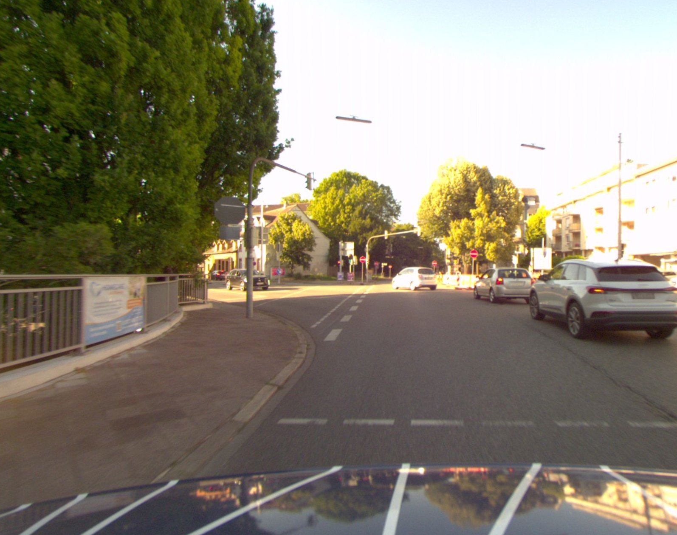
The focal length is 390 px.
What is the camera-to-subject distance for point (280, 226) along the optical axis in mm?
58096

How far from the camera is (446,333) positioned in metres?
9.49

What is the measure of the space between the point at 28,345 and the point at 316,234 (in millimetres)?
59019

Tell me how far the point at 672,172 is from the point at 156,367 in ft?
153

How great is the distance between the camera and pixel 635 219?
3924 centimetres

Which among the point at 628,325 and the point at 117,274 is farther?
the point at 117,274

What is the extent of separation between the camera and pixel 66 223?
9.80m

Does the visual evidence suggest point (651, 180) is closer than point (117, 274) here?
No

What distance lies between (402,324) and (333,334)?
2.22 m

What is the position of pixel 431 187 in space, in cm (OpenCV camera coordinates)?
(1368, -1154, 5438)

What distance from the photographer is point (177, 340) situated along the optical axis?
9.19 metres

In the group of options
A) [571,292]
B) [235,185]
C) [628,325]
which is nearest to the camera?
[628,325]

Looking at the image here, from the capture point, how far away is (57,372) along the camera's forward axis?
19.6 ft

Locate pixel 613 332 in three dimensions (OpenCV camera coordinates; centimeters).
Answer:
(482, 114, 604)

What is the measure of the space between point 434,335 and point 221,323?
6576 mm

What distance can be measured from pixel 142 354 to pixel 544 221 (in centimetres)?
7502

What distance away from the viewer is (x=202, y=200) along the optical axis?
14315 millimetres

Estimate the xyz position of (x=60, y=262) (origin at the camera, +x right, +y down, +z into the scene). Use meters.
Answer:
(-4.52, -0.08, 7.44)

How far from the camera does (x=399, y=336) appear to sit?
9.43m

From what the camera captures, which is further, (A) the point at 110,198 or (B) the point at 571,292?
(A) the point at 110,198

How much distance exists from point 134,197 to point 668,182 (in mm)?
45866

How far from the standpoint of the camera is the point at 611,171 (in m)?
45.9

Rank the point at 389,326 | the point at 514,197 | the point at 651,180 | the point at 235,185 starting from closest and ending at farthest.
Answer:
the point at 389,326 < the point at 235,185 < the point at 651,180 < the point at 514,197
